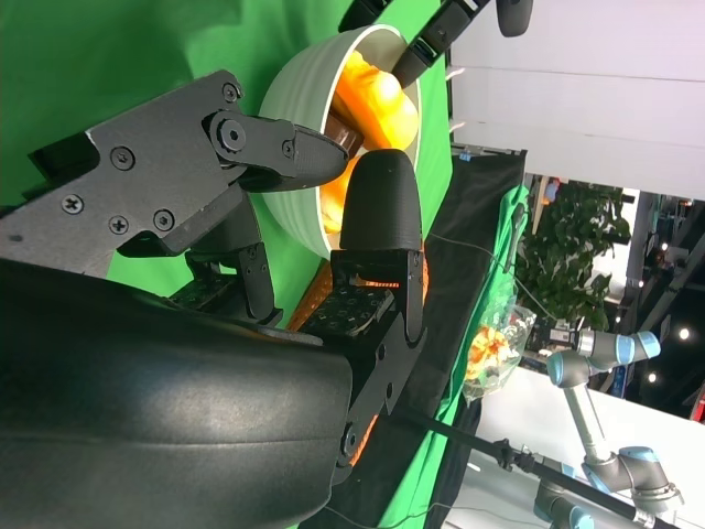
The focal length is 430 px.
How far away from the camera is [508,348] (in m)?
1.037

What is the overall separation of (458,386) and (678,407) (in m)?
4.624

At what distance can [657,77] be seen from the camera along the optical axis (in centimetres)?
187.8

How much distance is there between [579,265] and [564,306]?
1.327 feet

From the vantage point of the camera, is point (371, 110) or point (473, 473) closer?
point (371, 110)

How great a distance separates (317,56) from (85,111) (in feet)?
0.488

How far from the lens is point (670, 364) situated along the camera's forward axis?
4.511 meters

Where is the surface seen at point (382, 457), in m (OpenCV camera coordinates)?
(0.052, 0.410, 0.895)

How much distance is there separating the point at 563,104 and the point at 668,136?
1.705ft

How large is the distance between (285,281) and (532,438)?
1683 millimetres

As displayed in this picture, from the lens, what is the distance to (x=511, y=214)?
45.84 inches

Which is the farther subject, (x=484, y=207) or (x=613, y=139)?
(x=613, y=139)

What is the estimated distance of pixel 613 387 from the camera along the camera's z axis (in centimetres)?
459.4

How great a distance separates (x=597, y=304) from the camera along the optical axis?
381.9 centimetres

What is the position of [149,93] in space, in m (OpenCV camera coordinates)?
(-0.128, -0.104, 0.259)

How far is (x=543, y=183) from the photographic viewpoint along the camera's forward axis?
10.172 ft

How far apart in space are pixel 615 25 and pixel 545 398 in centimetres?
160.6

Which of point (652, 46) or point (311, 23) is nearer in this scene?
point (311, 23)

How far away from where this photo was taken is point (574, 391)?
4.820ft

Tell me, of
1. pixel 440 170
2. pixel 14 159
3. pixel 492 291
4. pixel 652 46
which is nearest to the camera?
pixel 14 159

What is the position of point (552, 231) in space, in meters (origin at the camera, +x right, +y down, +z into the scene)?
(1.733, -0.276, 3.798)

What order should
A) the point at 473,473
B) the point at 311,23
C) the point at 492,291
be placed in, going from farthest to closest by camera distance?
the point at 473,473, the point at 492,291, the point at 311,23

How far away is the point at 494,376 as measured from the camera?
1.067m
